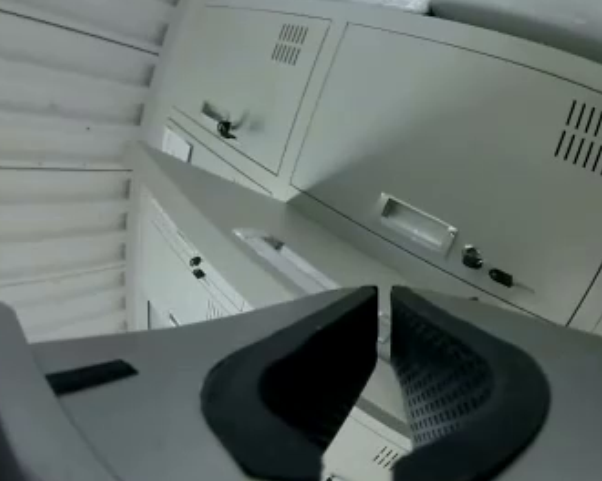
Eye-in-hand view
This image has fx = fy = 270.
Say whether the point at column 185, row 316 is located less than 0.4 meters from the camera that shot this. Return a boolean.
false

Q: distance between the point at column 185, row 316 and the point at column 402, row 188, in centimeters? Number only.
66.4

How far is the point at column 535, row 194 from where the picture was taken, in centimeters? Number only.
21.6

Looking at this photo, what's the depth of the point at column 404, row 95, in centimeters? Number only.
28.1

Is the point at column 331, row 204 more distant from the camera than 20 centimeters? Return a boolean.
true

